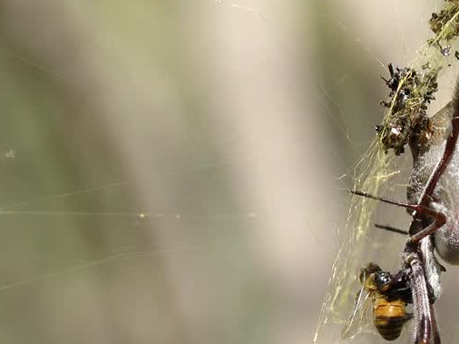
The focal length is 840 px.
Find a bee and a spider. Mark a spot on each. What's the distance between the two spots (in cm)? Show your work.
Bee: pixel (386, 300), depth ≈ 11.1 cm
Spider: pixel (429, 236), depth ≈ 11.1 cm
Difference in the image plane ≈ 1.0 cm
Depth difference = 11.1 - 11.1 = 0.0 cm
Distance = sqrt(difference in the image plane^2 + depth difference^2) = sqrt(1.0^2 + 0.0^2) = 1.0 cm
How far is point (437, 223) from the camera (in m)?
0.107
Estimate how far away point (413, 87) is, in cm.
10.5
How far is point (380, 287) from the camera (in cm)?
11.1
